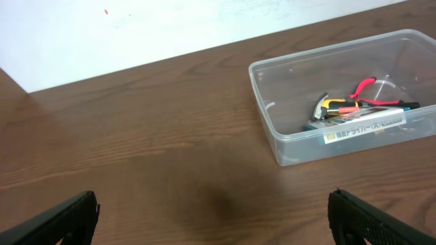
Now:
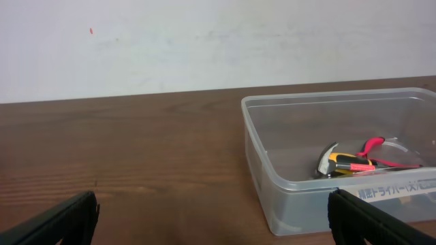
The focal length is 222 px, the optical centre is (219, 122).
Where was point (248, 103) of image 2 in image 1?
[254, 68]
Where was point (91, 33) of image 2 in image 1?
[106, 13]
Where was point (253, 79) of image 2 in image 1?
[259, 28]
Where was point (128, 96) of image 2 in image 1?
[150, 63]
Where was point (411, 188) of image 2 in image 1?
[375, 126]
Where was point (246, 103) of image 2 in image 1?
[253, 68]
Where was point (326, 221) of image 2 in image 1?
on the gripper
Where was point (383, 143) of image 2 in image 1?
[376, 81]
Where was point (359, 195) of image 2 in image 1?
[336, 135]
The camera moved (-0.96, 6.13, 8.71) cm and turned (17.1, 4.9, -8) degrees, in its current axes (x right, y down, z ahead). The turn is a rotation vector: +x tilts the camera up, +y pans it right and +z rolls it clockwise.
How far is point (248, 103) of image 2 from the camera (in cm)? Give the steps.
In image 1: (254, 68)
Lens distortion: small
Without the rotation = (254, 68) rotated by (-17.1, -4.9, 8) degrees = (236, 139)
Parallax in y = 139 − 103 = 36 px
Pixels from centre = 139 − 122 = 17 px
Depth = (focal length × move down − pixels from centre × move ahead) / parallax = (222 × 6.13 − 17 × 8.71) / 36 = (1360.86 − 148.07) / 36 = 1212.79 / 36 = 33.7 cm
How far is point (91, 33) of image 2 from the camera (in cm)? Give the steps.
In image 1: (106, 13)
Lens distortion: small
Without the rotation = (106, 13) rotated by (-17.1, -4.9, 8) degrees = (105, 69)
Parallax in y = 69 − 33 = 36 px
Pixels from centre = 69 − 122 = -53 px
Depth = (focal length × move down − pixels from centre × move ahead) / parallax = (222 × 6.13 − (-53) × 8.71) / 36 = (1360.86 − (-461.63)) / 36 = 1822.49 / 36 = 50.6 cm
